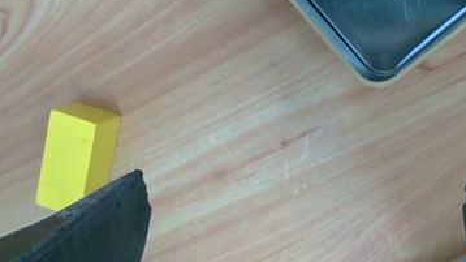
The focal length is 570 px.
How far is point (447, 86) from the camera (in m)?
0.259
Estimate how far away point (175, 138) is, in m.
0.286
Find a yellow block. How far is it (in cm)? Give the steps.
Position in the image: (80, 145)
Endpoints: (44, 153), (111, 164)
Span in pixels = sqrt((111 - 44)**2 + (164 - 153)**2) = 68 px
True span ~ 3.2 cm
Depth = focal length * true span / span in pixels = 570 * 3.2 / 68 = 26.8 cm
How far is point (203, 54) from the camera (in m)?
0.276
